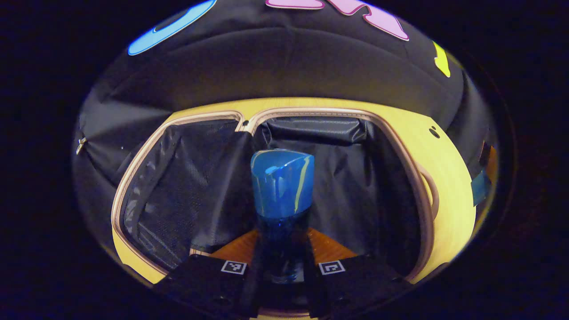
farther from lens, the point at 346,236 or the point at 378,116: the point at 378,116
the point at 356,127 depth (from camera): 9.1 inches
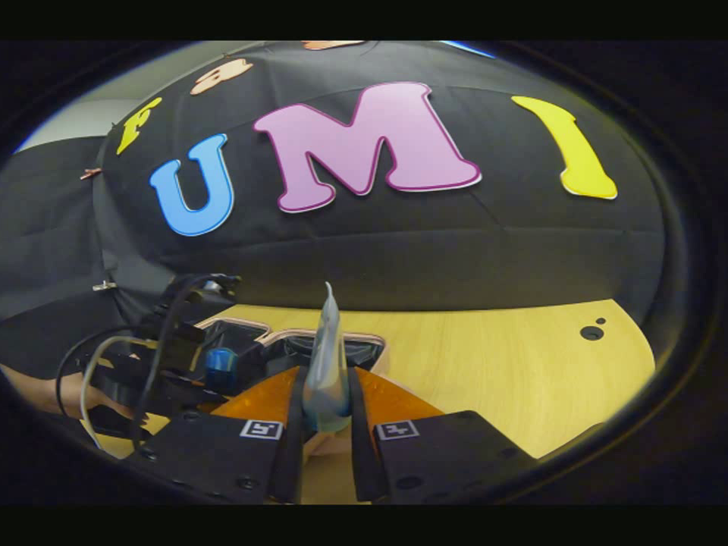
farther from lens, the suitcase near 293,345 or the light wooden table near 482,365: the suitcase
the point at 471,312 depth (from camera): 17.6 inches
